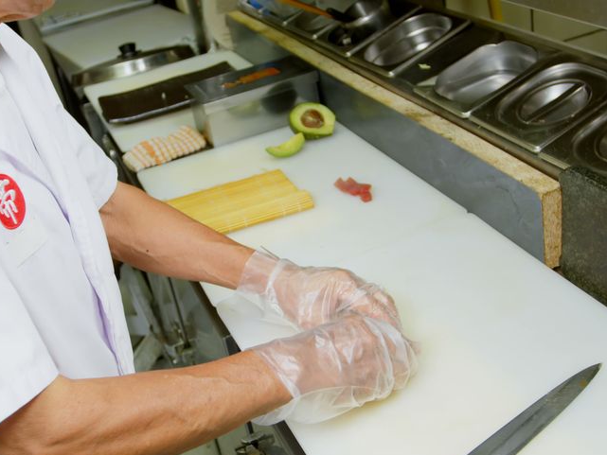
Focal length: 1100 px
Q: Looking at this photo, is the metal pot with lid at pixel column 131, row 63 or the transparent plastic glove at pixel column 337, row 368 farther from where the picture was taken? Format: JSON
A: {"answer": "metal pot with lid"}
